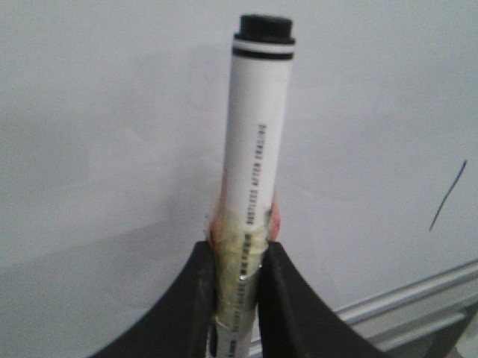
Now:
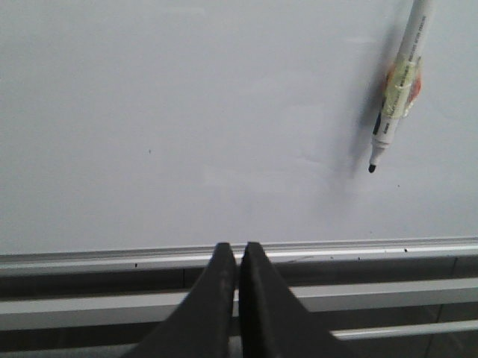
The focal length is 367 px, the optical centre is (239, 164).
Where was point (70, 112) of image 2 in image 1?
out of view
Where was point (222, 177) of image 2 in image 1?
out of view
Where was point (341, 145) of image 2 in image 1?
hidden
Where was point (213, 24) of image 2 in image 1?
out of view
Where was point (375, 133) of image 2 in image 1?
hidden
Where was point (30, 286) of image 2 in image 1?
out of view
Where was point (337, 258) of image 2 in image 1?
out of view
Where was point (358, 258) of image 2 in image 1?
out of view
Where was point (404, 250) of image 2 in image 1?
hidden
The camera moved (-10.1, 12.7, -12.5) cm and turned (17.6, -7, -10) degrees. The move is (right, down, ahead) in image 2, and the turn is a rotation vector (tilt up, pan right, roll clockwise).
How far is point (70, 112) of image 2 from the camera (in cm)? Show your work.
Match in image 1: out of view, so can't triangulate
Depth ≈ 25.3 cm
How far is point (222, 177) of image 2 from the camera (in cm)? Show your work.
Match in image 1: out of view, so can't triangulate
Depth ≈ 28.6 cm
